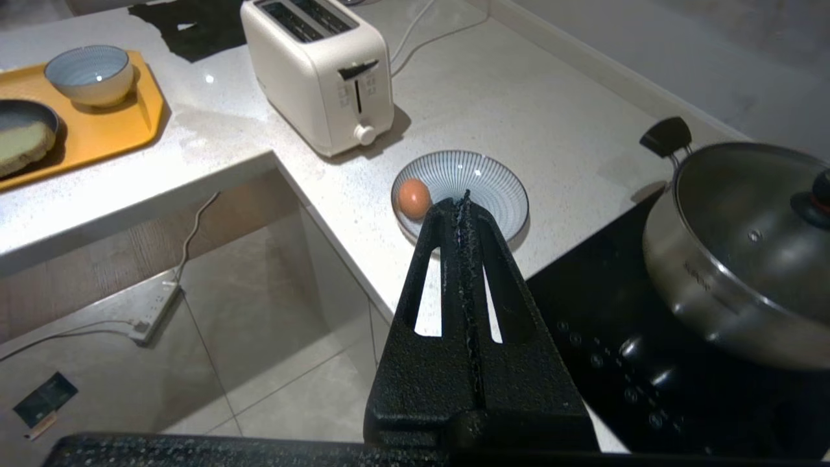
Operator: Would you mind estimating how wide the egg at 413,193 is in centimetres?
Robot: 4.1
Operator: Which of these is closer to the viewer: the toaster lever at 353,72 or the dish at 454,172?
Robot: toaster lever
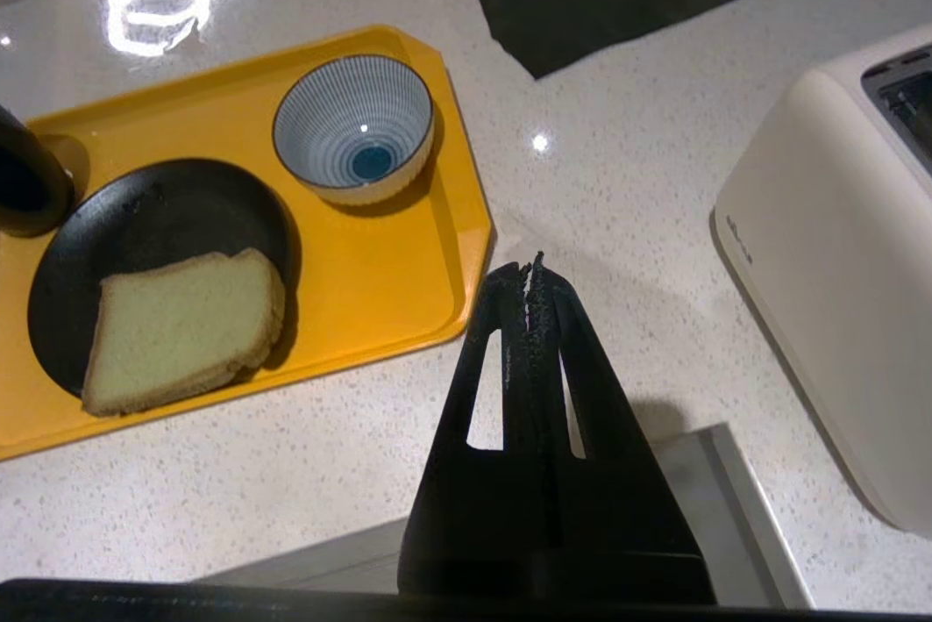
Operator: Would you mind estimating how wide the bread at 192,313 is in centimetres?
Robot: 13.3
